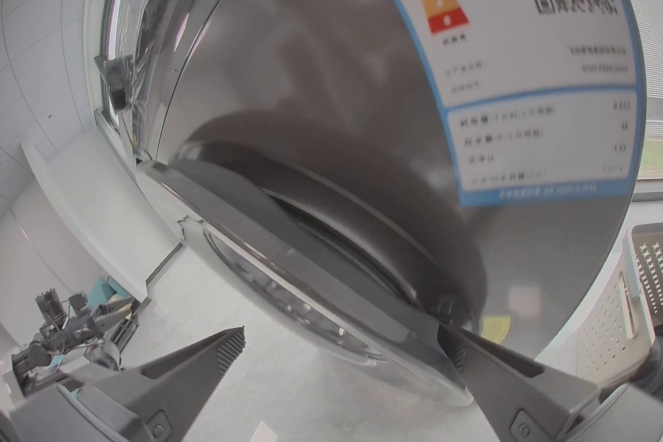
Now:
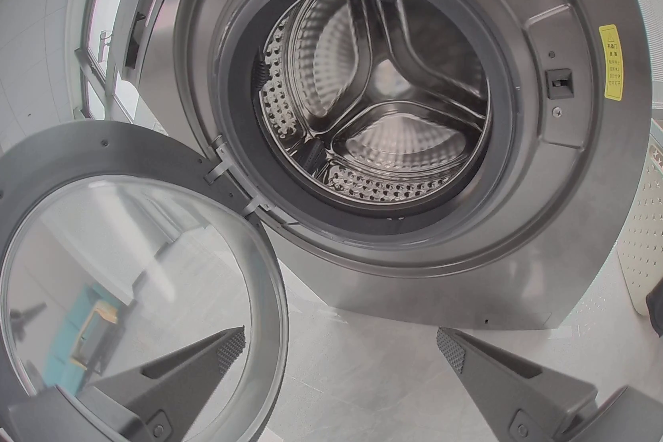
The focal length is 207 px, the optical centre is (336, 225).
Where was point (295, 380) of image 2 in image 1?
[284, 396]
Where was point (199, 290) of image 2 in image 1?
[210, 300]
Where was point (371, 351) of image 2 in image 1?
[344, 383]
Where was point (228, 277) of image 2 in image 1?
[237, 293]
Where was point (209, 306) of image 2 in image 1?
[218, 318]
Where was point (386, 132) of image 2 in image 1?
hidden
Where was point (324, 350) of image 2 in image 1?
[309, 375]
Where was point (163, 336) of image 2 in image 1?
[175, 338]
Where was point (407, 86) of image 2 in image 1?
hidden
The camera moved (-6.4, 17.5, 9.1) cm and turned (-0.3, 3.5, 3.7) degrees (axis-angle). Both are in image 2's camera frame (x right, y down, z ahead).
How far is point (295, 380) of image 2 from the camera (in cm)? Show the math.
Same point in image 1: (284, 396)
Lens distortion: too large to triangulate
Depth by eye ≈ 49.0 cm
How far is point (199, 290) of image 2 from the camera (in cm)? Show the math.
Same point in image 1: (210, 300)
Lens distortion: too large to triangulate
Depth by eye ≈ 120.4 cm
